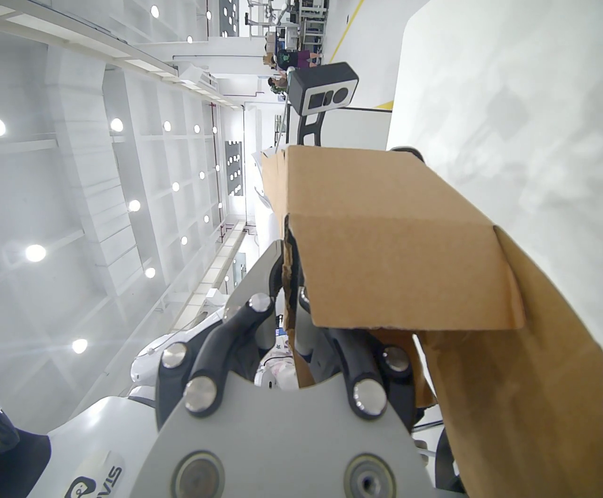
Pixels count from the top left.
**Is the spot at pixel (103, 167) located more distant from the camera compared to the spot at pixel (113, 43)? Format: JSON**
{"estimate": true}

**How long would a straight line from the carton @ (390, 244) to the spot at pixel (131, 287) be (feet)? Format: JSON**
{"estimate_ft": 19.2}

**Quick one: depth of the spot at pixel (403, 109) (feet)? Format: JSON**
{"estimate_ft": 1.4}

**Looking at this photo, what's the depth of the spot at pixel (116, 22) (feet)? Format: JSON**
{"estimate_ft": 11.3}

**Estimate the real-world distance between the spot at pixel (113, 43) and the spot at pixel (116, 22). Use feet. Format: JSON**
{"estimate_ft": 2.0}

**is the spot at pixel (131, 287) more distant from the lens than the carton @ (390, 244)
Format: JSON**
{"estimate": true}

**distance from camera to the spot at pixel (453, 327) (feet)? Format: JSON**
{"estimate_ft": 0.2}

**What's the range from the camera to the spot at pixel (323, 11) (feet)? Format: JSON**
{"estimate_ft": 13.2}

